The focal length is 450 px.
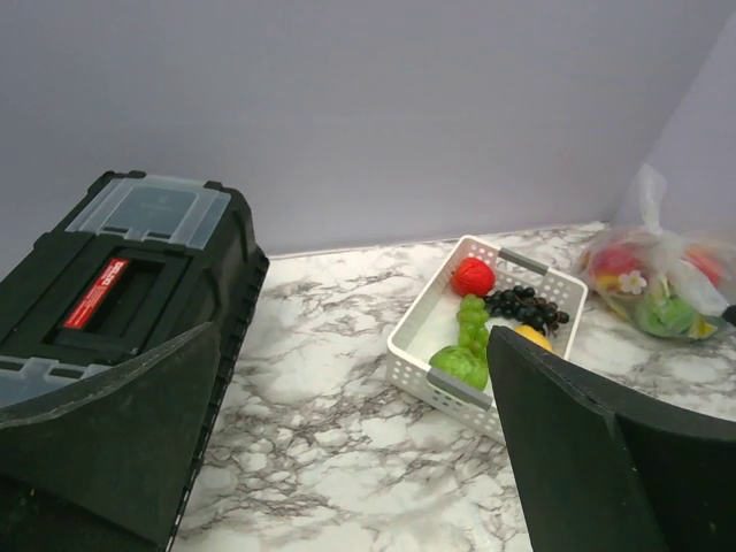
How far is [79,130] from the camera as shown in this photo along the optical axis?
550mm

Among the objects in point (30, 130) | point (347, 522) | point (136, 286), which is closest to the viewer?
point (136, 286)

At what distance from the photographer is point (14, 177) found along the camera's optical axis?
56.2 centimetres

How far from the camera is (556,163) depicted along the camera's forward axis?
2.758 ft

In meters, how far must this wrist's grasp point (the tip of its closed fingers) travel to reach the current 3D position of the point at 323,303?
0.562

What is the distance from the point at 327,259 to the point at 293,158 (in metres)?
0.191

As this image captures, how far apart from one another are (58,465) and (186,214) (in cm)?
45.7

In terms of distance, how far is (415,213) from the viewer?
817 millimetres

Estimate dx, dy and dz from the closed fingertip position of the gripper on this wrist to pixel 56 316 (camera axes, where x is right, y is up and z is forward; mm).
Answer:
(-257, -11, 224)

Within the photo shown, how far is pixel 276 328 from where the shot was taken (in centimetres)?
66.0

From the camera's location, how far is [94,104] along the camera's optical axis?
1.755ft

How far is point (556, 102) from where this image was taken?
745 millimetres

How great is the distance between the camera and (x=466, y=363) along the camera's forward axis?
56.1 centimetres

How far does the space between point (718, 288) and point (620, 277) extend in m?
0.150

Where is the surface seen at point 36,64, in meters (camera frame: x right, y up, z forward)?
(-0.369, 0.239, 0.492)

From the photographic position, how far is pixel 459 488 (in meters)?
0.519

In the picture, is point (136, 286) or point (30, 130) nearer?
point (136, 286)

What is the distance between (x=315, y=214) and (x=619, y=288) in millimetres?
508

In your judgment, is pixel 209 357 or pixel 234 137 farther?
pixel 234 137

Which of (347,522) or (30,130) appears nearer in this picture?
(347,522)

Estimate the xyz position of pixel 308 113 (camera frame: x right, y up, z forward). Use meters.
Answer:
(-0.087, 0.235, 0.628)

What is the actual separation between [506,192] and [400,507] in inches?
23.38

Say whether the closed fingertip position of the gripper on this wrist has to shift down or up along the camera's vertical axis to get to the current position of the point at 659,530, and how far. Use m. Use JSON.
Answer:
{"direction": "down", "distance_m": 0.017}

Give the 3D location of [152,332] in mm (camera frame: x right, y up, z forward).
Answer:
(-184, -43, 377)

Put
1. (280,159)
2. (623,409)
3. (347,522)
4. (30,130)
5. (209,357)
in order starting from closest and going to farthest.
(623,409) → (209,357) → (347,522) → (30,130) → (280,159)

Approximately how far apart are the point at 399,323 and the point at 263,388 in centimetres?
19.5

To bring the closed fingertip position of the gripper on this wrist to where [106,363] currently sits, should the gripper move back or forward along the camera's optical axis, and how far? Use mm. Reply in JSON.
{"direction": "forward", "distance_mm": 196}
